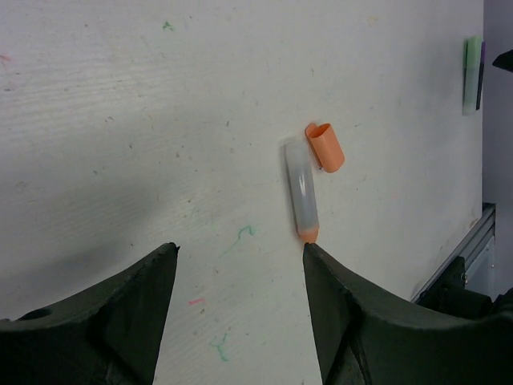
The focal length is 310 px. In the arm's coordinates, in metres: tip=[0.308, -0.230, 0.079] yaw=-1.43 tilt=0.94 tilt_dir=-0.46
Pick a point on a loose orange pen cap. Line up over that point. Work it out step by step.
Loose orange pen cap: pixel (325, 147)
Where the gripper would land: (180, 222)
Gap right in the picture ≈ 0.127 m
Gap up in the picture ≈ 0.052 m
Picture right, in the arm's axes = (cos(yaw), sin(yaw)) = (cos(-1.43), sin(-1.43)) = (0.140, -0.990)
Picture up, in the arm's axes = (-sin(yaw), cos(yaw)) = (0.990, 0.140)
Move = gap right · picture right + gap up · picture up = 0.127 · (0.140, -0.990) + 0.052 · (0.990, 0.140) = (0.069, -0.118) m
Goal = tip + move = (0.308, -0.230) + (0.069, -0.118) = (0.377, -0.348) m
Distance to move = √(0.069² + (-0.118)²) = 0.137 m
Lined up before the move (within 0.02 m)? 0.137 ≥ 0.02, so no
